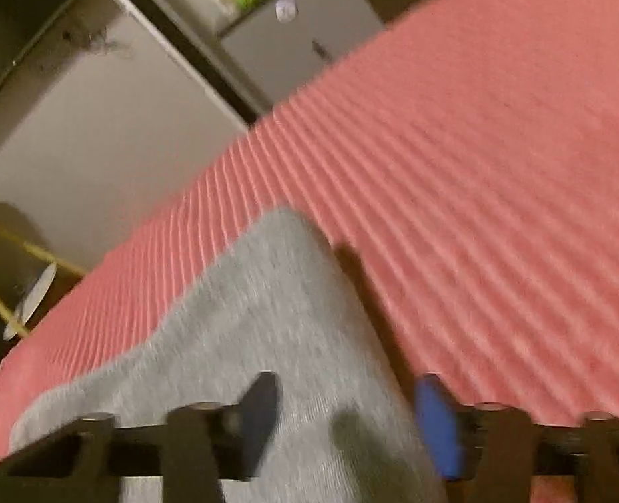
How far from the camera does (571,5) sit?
13.06 inches

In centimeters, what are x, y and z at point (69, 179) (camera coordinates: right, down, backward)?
(-106.8, -32.5, -201.6)

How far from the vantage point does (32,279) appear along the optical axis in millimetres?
2184

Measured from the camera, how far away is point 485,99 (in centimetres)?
32.3

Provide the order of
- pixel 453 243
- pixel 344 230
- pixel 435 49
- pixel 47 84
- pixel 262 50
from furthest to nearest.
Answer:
pixel 47 84, pixel 262 50, pixel 435 49, pixel 344 230, pixel 453 243

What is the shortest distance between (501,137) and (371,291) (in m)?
0.125

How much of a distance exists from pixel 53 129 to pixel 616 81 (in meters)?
2.126

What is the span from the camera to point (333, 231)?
338 millimetres

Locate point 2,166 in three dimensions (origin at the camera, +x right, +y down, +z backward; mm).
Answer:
(-1395, -393, -1929)

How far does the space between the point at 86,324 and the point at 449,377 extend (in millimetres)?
480

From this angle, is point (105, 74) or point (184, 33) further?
point (105, 74)

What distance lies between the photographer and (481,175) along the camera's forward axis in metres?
0.276

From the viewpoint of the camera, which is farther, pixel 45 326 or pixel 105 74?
pixel 105 74

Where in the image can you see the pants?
(285, 309)

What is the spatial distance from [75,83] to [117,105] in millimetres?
211

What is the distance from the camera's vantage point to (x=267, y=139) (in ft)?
1.756

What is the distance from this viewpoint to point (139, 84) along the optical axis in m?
1.857

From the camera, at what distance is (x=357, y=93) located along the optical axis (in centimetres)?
47.2

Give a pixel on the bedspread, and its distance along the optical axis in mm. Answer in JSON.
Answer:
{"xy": [605, 187], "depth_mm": 211}
